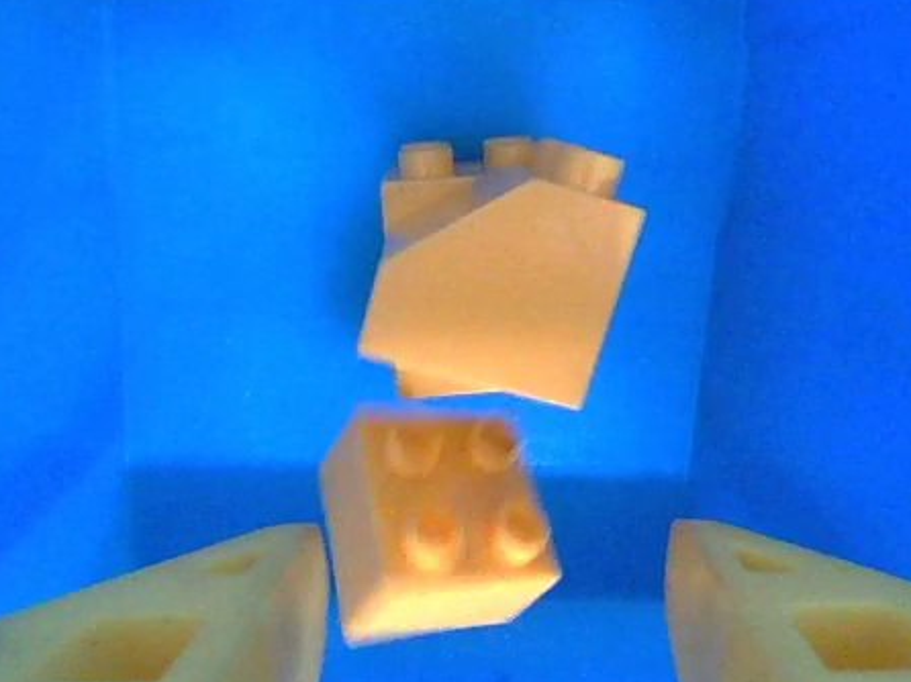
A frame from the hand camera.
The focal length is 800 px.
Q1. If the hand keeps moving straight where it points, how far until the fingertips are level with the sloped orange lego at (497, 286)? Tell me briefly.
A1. About 26 millimetres along the axis.

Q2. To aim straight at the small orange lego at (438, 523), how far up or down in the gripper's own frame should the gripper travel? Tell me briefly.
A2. 4 millimetres up in the wrist view.

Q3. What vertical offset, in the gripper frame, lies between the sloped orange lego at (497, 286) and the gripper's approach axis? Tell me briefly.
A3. Estimate: 24 millimetres up.

